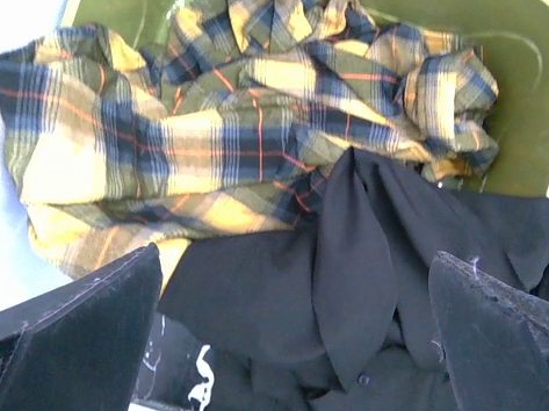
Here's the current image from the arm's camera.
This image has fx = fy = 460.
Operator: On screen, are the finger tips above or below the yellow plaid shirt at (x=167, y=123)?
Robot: Below.
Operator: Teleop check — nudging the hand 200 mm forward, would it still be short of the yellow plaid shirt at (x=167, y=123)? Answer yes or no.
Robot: Yes.
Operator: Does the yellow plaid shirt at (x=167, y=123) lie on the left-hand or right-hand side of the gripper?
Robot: Left.
